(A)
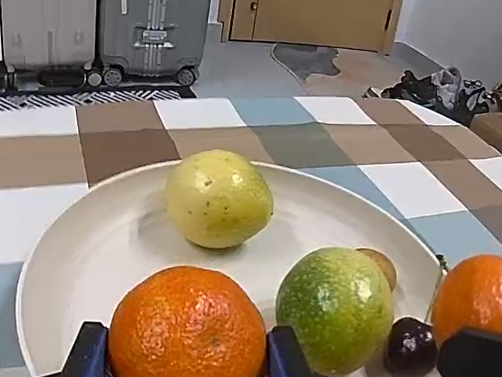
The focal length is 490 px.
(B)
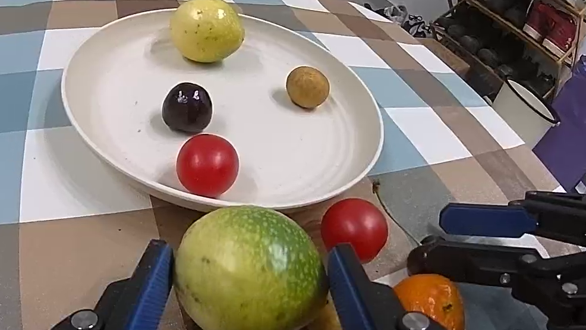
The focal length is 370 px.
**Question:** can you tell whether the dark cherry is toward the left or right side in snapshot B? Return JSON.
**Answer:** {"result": "left"}

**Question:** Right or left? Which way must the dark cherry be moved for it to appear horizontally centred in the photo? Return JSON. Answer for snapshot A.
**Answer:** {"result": "left"}

